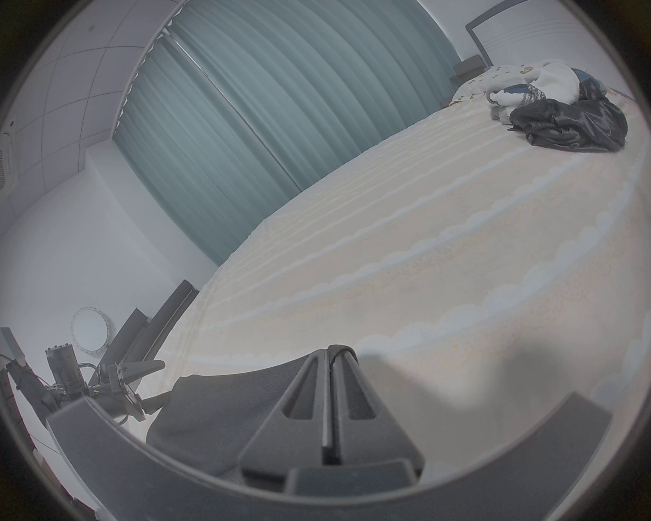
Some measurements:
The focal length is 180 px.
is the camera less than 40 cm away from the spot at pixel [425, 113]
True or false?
False.
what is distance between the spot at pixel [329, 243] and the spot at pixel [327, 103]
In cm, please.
roughly 135.8 cm
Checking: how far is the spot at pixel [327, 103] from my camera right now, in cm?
Estimated at 102.1 cm.
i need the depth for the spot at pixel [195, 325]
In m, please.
The depth is 0.387 m.
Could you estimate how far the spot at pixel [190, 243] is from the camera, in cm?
Somewhere near 195.0 cm.
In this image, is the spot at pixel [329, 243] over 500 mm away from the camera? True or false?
False.
